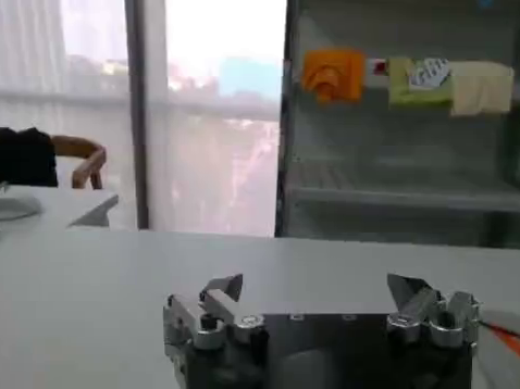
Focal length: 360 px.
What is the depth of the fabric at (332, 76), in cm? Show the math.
Actual size ≈ 18.2 cm
Edges: (302, 76), (363, 76)
Apparent size = 363 - 302 = 61 px
Distance from the camera = focal length · actual size / apparent size = 360 · 18.2 / 61 = 107.4 cm
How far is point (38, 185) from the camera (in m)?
1.534
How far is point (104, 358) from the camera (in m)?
0.335
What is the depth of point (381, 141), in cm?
150.8
